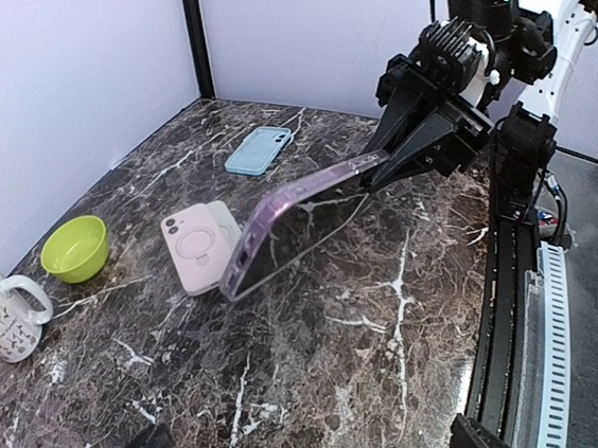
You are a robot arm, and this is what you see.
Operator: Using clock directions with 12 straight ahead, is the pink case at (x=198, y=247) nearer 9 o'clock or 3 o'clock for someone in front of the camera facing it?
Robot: 3 o'clock
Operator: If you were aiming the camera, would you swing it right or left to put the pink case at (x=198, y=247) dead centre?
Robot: left
